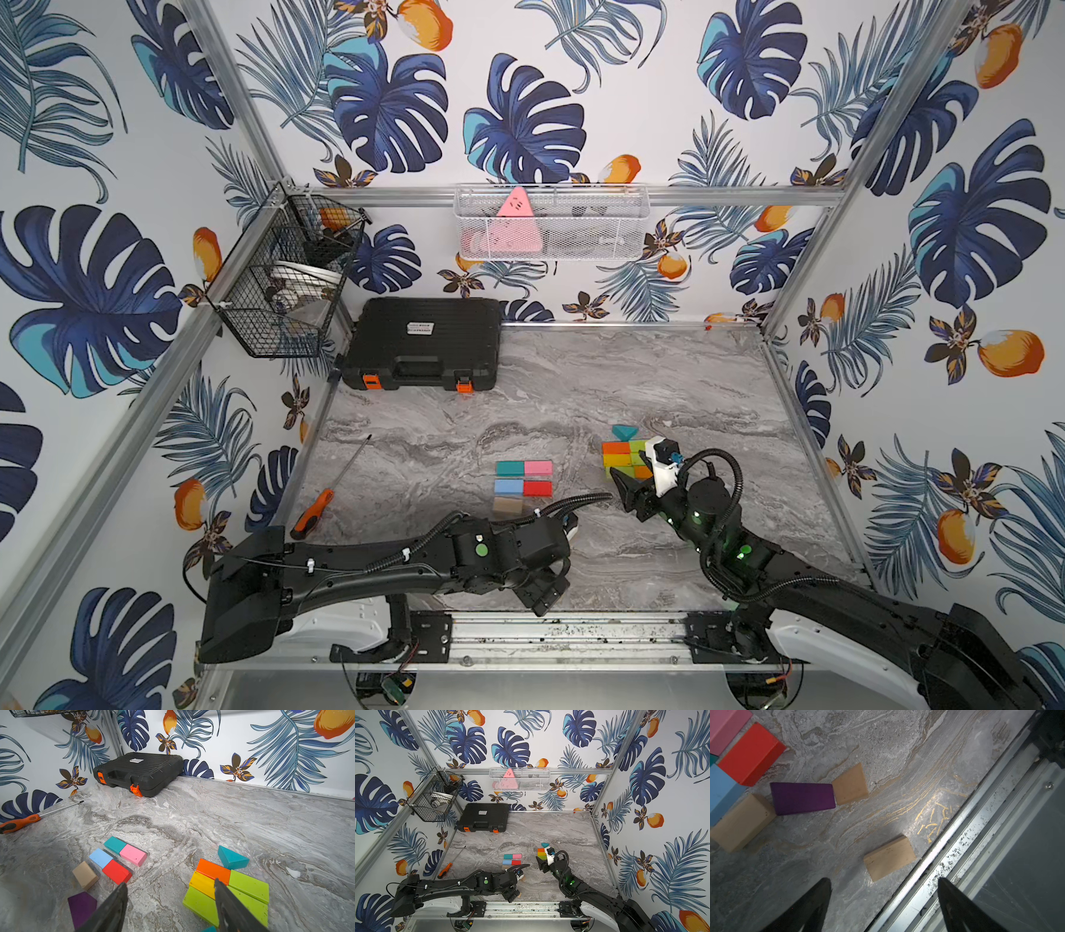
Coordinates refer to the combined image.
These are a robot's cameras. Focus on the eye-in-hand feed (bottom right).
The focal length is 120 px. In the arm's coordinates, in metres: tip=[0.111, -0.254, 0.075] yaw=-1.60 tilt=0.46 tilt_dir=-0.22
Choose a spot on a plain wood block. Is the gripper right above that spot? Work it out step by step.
Plain wood block: at (889, 857)
Spot straight below the gripper: (880, 859)
Error right in the picture ≈ 0.011 m
Error up in the picture ≈ 0.000 m
Picture right, in the arm's axes = (cos(yaw), sin(yaw)) = (cos(-1.60), sin(-1.60)) = (-0.029, -1.000)
Picture up, in the arm's axes = (-sin(yaw), cos(yaw)) = (1.000, -0.029)
Move = error right × picture right + error up × picture up = 0.011 × (-0.029, -1.000) + 0.000 × (1.000, -0.029) = (0.000, -0.011) m
New position = tip + move = (0.111, -0.254) + (0.000, -0.011) = (0.111, -0.265) m
Length of the move = √(0.000² + (-0.011)²) = 0.011 m
Lined up (within 0.02 m)? 0.011 < 0.02, so yes
